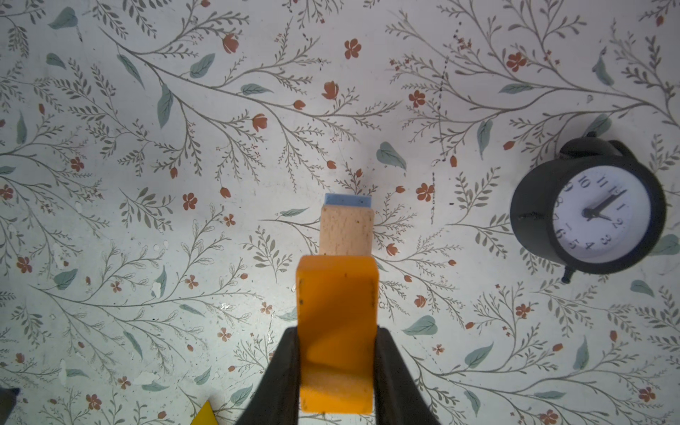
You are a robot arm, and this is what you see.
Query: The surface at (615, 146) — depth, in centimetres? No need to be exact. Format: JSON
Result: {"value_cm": 20}
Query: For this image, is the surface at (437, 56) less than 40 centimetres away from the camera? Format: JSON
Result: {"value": true}
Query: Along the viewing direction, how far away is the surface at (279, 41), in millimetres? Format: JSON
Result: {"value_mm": 225}
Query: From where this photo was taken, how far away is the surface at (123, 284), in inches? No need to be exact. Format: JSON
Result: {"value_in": 10}
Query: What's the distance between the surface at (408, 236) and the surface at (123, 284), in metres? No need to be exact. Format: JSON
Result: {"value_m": 0.31}
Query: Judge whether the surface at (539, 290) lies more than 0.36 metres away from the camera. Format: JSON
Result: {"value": false}
